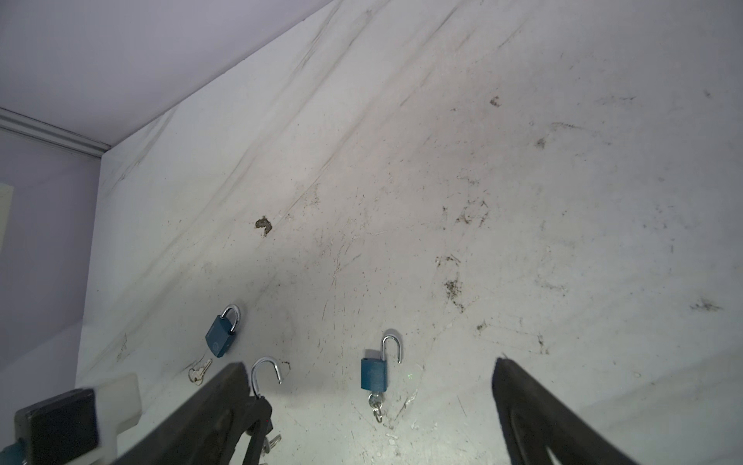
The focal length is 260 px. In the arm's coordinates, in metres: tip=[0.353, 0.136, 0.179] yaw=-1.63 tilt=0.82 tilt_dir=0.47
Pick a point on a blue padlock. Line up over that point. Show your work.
Blue padlock: pixel (220, 336)
Where the gripper would land: (449, 321)
Offset right in the image ≈ -0.285 m
Offset up in the image ≈ -0.030 m
Image right, in the arm's axes = (cos(yaw), sin(yaw)) = (cos(-1.63), sin(-1.63)) = (-0.059, -0.998)
Image up, in the arm's axes = (-sin(yaw), cos(yaw)) = (0.998, -0.059)
Move = offset right · image right + offset up · image up = -0.285 · (-0.059, -0.998) + (-0.030) · (0.998, -0.059) = (-0.013, 0.286) m
Goal = tip + move = (0.353, 0.136) + (-0.013, 0.286) = (0.340, 0.422) m
Length of the move = √((-0.013)² + 0.286²) = 0.286 m
Lined up already (within 0.02 m)? 0.286 ≥ 0.02, so no
